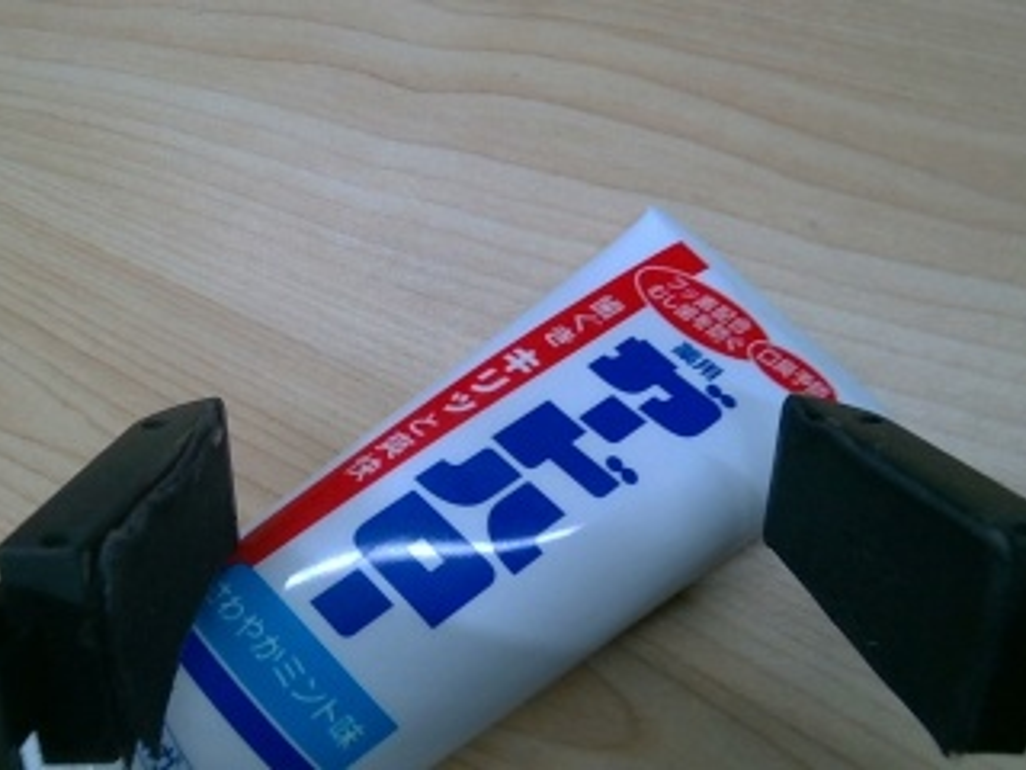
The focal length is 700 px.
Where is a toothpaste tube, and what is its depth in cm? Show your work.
Location: (553, 492)
Edges: (388, 424), (577, 663)
Apparent size = √((577 - 388)² + (663 - 424)²) = 305 px
Physical size ≈ 4.8 cm
Depth = focal length · physical size / apparent size = 700 · 4.8 / 305 = 11.0 cm
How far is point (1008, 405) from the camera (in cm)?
12.5
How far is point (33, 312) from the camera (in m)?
0.16
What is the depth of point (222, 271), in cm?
15.6
